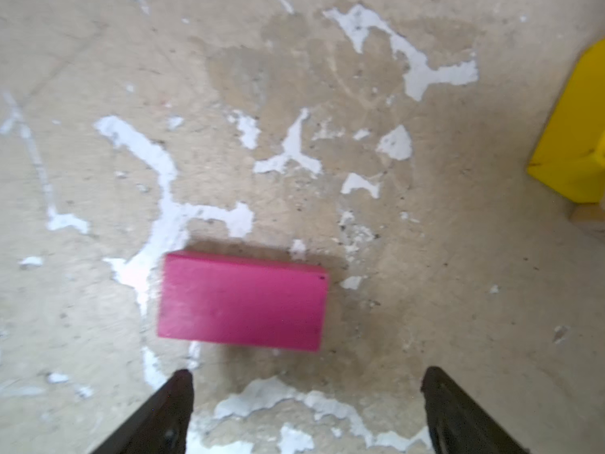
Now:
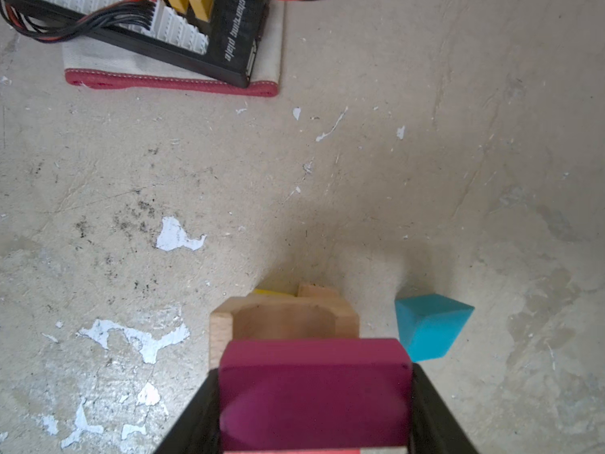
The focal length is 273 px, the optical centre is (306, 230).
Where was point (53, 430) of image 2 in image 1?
[249, 142]
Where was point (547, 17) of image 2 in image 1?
out of view
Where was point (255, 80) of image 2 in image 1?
out of view
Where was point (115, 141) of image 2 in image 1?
out of view
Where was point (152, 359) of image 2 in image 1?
[417, 94]
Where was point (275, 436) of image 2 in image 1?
moved
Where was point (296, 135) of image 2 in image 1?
out of view
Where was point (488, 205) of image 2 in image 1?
out of view
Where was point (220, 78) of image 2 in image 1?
out of view
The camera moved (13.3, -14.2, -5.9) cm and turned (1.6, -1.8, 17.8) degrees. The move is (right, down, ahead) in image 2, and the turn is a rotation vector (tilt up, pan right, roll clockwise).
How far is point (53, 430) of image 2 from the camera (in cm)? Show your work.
Same point in image 1: (249, 142)
Lens distortion: small, but non-square pixels can throw off triangulation
Depth ≈ 17.3 cm
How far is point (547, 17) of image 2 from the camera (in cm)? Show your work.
Same point in image 1: out of view, so can't triangulate
Depth ≈ 19.1 cm
